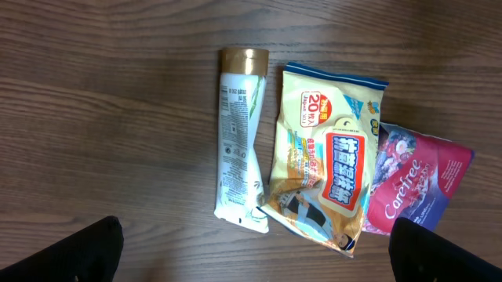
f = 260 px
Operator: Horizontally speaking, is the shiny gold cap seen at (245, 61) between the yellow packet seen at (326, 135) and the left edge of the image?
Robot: Yes.
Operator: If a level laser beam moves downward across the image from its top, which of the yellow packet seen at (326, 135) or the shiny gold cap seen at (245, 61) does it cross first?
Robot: The shiny gold cap.
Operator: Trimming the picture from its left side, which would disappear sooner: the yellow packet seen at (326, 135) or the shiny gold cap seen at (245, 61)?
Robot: The shiny gold cap.
